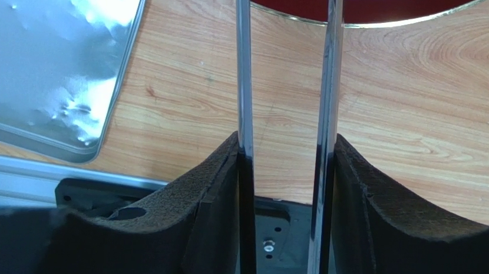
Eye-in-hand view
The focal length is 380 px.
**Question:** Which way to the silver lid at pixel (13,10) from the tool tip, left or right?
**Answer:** Left!

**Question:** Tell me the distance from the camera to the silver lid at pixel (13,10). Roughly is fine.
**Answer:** Looks like 24cm.

